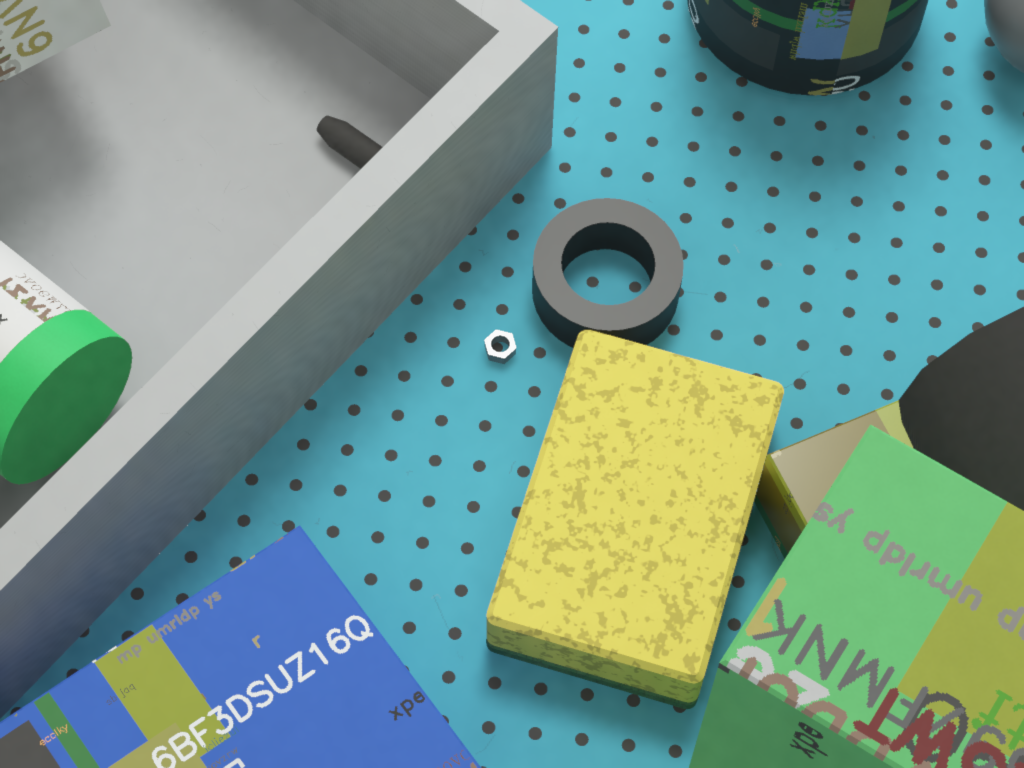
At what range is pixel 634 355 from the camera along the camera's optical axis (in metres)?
0.75

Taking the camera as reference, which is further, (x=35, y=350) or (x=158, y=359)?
(x=158, y=359)

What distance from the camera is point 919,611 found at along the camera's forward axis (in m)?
0.42

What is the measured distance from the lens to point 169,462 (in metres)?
0.71

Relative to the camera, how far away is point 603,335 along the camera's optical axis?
29.77 inches

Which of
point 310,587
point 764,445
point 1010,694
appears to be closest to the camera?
point 1010,694

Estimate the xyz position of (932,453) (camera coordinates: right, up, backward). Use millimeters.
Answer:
(102, -17, -559)

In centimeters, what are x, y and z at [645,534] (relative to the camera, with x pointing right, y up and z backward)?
(4.2, -4.7, -72.5)

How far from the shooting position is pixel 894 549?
429 mm

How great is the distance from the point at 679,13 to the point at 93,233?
0.750 ft

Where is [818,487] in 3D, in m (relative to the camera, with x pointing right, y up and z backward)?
(0.096, -0.032, -0.721)

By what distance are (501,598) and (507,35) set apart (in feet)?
0.60

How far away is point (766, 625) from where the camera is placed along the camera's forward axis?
0.42 metres

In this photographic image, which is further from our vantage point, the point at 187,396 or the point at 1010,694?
the point at 187,396

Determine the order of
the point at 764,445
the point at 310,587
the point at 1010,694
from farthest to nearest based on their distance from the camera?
the point at 764,445, the point at 310,587, the point at 1010,694

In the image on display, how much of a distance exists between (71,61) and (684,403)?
0.26 m

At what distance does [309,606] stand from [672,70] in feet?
0.87

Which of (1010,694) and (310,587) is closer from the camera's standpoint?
(1010,694)

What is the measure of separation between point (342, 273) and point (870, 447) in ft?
1.05

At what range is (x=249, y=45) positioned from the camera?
2.736ft

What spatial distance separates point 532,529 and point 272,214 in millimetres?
159

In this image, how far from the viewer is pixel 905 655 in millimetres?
420

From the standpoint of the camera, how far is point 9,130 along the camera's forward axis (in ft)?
2.68
